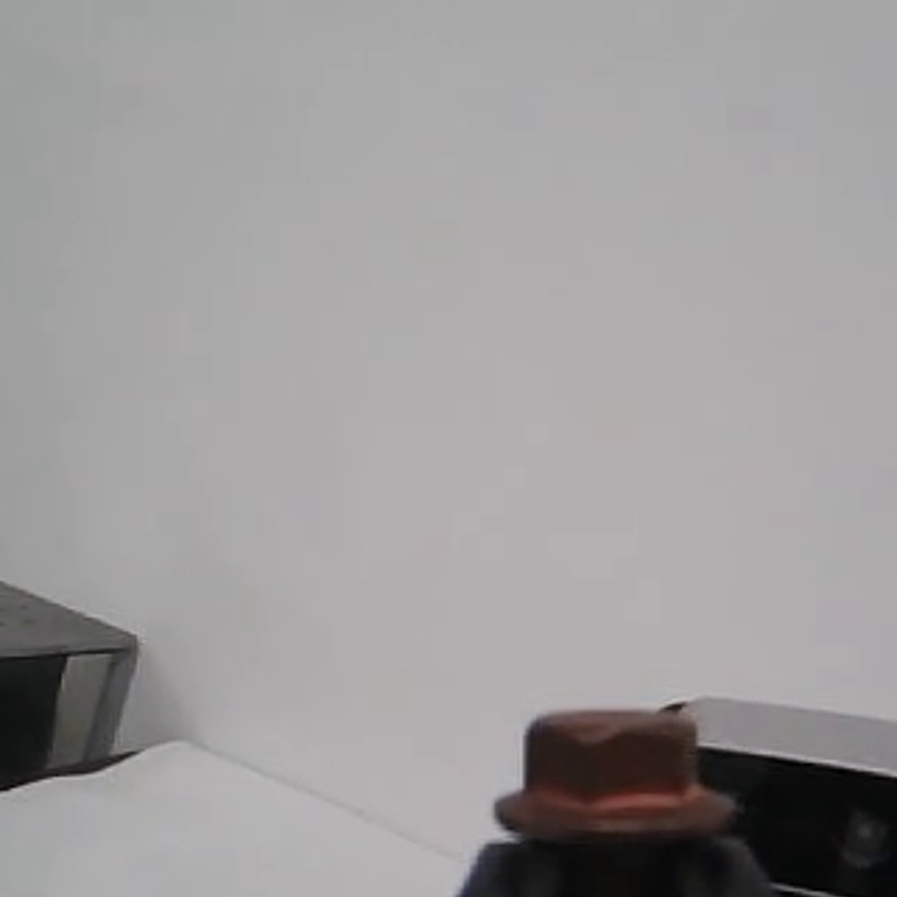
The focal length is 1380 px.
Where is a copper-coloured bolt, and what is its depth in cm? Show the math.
Location: (607, 775)
Endpoints: (614, 711), (614, 839)
Size in the image = 839 - 711 = 128 px
Actual size: about 1.0 cm
Depth = focal length * actual size / size in the image = 1380 * 1.0 / 128 = 10.8 cm
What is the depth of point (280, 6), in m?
0.838
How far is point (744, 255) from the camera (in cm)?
75.7
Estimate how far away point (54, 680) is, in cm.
82.1
